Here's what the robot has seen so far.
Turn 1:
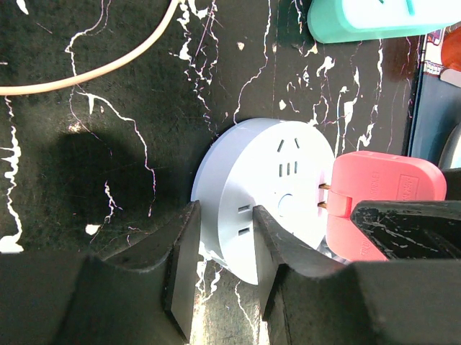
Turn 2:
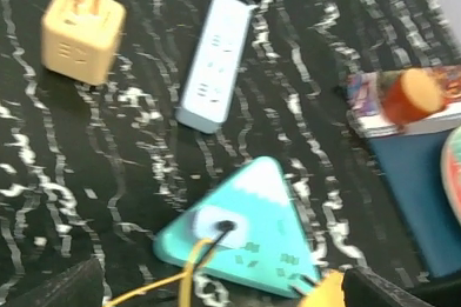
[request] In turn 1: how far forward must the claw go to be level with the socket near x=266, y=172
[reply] 0.018 m
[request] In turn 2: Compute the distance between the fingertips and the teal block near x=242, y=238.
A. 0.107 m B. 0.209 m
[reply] B
